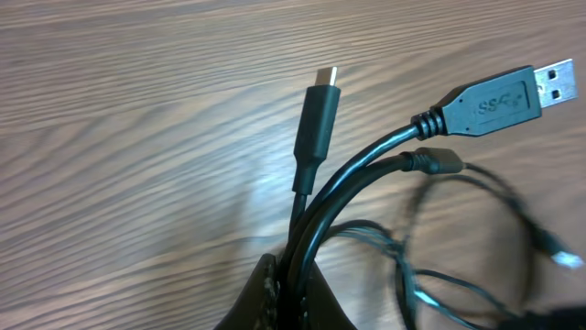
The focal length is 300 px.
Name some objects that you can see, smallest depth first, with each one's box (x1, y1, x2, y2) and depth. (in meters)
thin black cable: [287, 155, 411, 299]; 0.082 m
thin black cable: [418, 287, 488, 330]; 0.261 m

